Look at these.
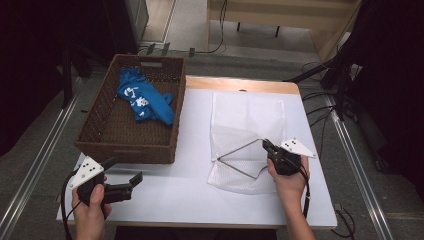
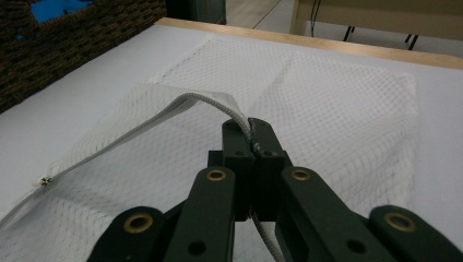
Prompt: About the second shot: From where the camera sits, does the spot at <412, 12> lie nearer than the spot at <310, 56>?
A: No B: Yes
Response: A

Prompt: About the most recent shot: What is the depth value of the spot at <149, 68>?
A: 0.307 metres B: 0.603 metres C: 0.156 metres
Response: A

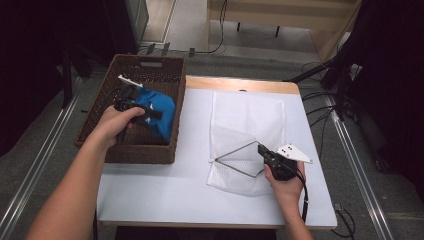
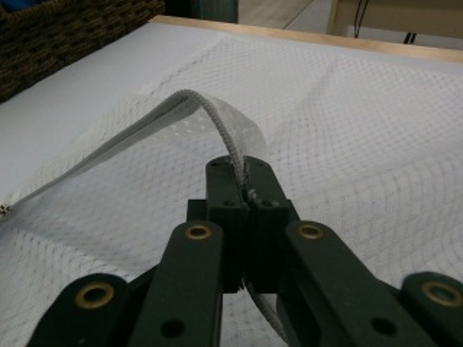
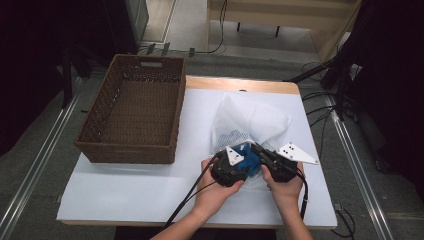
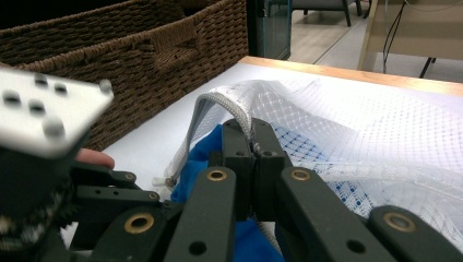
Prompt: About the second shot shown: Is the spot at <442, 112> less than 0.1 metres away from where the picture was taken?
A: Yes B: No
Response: B

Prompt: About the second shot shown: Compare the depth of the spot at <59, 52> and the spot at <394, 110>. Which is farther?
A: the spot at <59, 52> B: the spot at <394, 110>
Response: A

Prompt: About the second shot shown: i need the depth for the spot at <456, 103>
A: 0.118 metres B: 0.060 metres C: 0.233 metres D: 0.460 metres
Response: C

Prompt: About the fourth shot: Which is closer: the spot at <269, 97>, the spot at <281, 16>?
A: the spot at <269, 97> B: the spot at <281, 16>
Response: A

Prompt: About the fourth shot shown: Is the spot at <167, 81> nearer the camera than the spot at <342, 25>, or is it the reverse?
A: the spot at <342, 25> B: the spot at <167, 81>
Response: B

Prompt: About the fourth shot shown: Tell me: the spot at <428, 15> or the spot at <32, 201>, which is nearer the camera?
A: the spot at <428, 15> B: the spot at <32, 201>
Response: B

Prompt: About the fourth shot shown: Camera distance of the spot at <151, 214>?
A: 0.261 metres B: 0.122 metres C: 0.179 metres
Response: C

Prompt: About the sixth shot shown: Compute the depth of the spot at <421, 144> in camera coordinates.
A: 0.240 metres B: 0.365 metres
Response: A

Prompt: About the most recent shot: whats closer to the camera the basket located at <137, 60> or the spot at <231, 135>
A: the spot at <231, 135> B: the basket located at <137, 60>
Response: A

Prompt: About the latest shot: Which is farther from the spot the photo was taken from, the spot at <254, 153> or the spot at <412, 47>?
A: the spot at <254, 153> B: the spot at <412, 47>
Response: B

